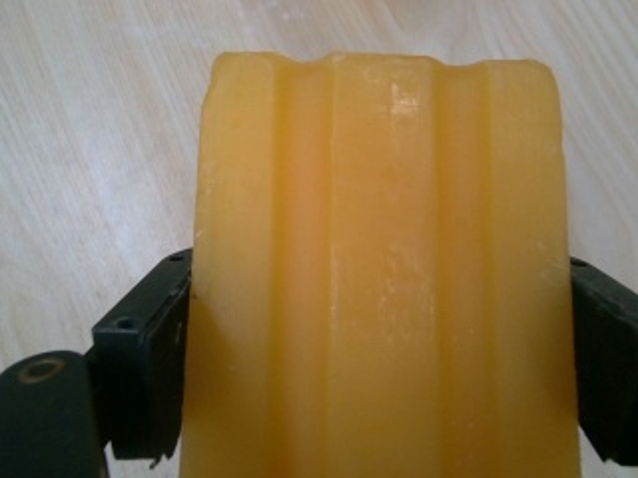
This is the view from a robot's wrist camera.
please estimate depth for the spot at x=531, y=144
7.9 centimeters or so.
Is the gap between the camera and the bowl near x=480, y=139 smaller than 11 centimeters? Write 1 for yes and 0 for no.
There isn't a bowl in this view.
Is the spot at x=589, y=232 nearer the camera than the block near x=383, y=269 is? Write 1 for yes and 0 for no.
0
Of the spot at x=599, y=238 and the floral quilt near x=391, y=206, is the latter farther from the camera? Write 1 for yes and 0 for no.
There isn't a floral quilt in this view.
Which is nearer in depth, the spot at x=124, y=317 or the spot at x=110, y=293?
The spot at x=124, y=317 is in front.
